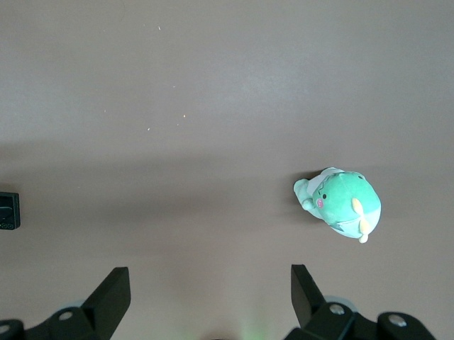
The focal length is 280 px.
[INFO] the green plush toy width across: 9.7 cm.
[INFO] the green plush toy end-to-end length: 14.2 cm.
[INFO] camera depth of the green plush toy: 43.8 cm.
